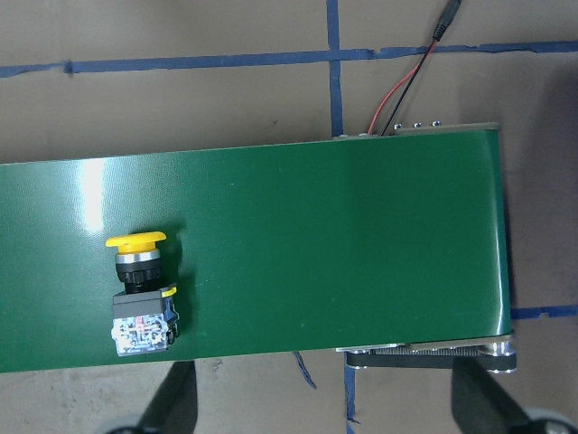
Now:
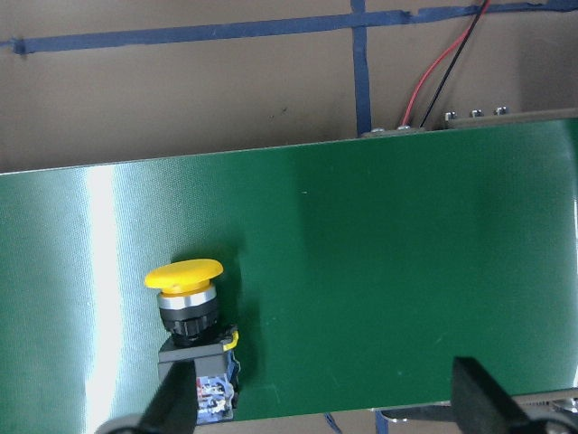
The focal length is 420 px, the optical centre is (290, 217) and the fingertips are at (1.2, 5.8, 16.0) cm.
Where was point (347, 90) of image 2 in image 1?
[324, 108]
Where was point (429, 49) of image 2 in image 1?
[388, 78]
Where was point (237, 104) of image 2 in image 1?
[237, 117]
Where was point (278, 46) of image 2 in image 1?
[271, 73]
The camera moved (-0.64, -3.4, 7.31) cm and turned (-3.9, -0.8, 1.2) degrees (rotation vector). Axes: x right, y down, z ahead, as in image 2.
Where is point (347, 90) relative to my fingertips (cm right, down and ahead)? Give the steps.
Same point in image 1: (324, 108)
Lens distortion: small
Corrected for the turn = (324, 108) rotated by (3.9, 0.8, -1.2) degrees = (328, 76)
Shift in x = 328 - 347 = -19 px
Pixels from centre = 328 - 290 = 38 px
Depth = (focal length * move right - pixels from centre * move ahead) / shift = (420 * (-0.64) - 38 * 7.31) / (-19) = (-268.8 - 277.78) / (-19) = -546.58 / (-19) = 28.8 cm
Right of the camera = (x - centre x) * depth / focal length = (347 - 290) * 28.8 / 420 = 3.9 cm
Down from the camera = (y - centre y) * depth / focal length = (90 - 217) * 28.8 / 420 = -8.7 cm
From the fingertips = (right, down, depth) - fingertips = (3.9, -8.7, 28.8) - (1.2, 5.8, 16.0) = (2.7, -14.5, 12.8) cm
Between the fingers? no
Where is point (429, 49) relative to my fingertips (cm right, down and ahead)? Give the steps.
Same point in image 1: (388, 78)
Lens distortion: small
Corrected for the turn = (388, 78) rotated by (3.9, 0.8, -1.2) degrees = (393, 43)
Shift in x = 393 - 429 = -36 px
Pixels from centre = 393 - 290 = 103 px
Depth = (focal length * move right - pixels from centre * move ahead) / shift = (420 * (-0.64) - 103 * 7.31) / (-36) = (-268.8 - 752.93) / (-36) = -1021.73 / (-36) = 28.4 cm
Right of the camera = (x - centre x) * depth / focal length = (429 - 290) * 28.4 / 420 = 9.4 cm
Down from the camera = (y - centre y) * depth / focal length = (49 - 217) * 28.4 / 420 = -11.4 cm
From the fingertips = (right, down, depth) - fingertips = (9.4, -11.4, 28.4) - (1.2, 5.8, 16.0) = (8.2, -17.2, 12.4) cm
Between the fingers? no
